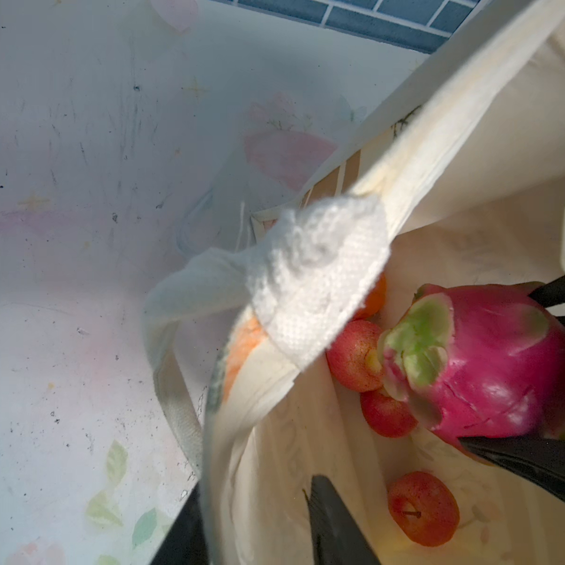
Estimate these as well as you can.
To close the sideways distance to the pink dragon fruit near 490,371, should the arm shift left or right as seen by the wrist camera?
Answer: right
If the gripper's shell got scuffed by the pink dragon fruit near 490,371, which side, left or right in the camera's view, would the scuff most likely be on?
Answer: right
